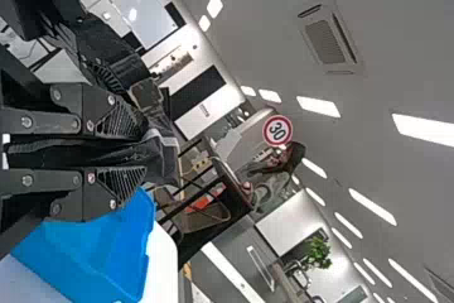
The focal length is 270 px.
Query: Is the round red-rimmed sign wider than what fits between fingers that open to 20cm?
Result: yes
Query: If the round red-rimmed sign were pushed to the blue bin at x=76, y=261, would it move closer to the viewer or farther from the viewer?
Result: closer
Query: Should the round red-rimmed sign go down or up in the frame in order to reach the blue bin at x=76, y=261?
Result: down
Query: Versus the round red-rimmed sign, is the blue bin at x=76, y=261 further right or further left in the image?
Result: left
